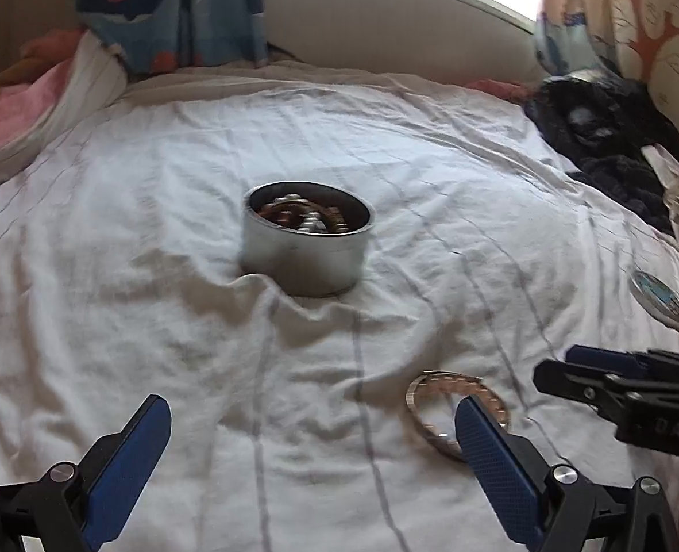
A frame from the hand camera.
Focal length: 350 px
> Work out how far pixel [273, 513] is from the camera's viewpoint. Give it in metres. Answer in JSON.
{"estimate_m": 0.114}
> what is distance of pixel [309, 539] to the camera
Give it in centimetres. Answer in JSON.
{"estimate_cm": 10.7}
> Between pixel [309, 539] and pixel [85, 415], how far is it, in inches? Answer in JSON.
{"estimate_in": 4.6}
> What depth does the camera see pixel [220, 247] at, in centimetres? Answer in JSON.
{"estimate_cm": 25.5}
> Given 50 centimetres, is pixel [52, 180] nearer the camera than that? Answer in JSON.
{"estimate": true}
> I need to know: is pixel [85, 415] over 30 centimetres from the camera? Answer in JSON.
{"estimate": false}
